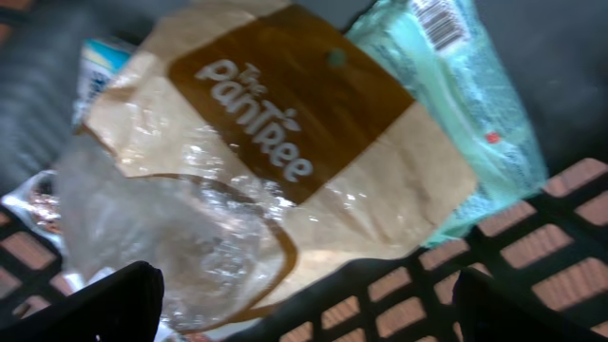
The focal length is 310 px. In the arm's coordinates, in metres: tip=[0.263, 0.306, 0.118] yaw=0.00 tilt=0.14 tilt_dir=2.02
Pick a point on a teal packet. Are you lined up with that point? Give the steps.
Teal packet: at (423, 36)
Going straight down, the gripper lands at: (308, 229)
Error right in the image ≈ 0.050 m
Error up in the image ≈ 0.077 m
Image right, in the arm's axes = (cos(yaw), sin(yaw)) = (cos(0.00), sin(0.00)) = (1.000, 0.000)
Image up, in the arm's axes = (-sin(yaw), cos(yaw)) = (0.000, 1.000)
Move = error right × image right + error up × image up = 0.050 × (1.000, 0.000) + 0.077 × (0.000, 1.000) = (0.050, 0.077) m
New position = tip + move = (0.263, 0.306) + (0.050, 0.077) = (0.313, 0.383) m
Distance to move = √(0.050² + 0.077²) = 0.092 m
Lined up (within 0.02 m)? 0.092 ≥ 0.02, so no
